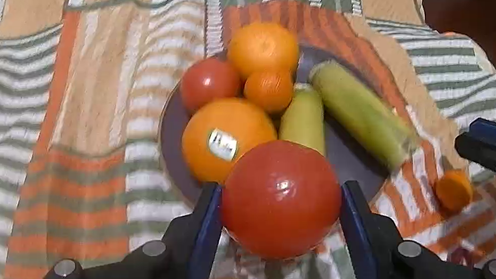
<question>If this photo were flipped upside down, would the red tomato at pixel (281, 198) appear above the small mandarin at pixel (268, 89)?</question>
<answer>Yes.</answer>
<question>Right or left: which direction should I push the dark plate at pixel (353, 168) to close its gap with the photo's centre line?</question>
<answer>Left.</answer>
<question>With a dark bar growing down from the image's top, would the red tomato at pixel (281, 198) stay uncovered longer than the small mandarin at pixel (268, 89)?</question>
<answer>Yes.</answer>
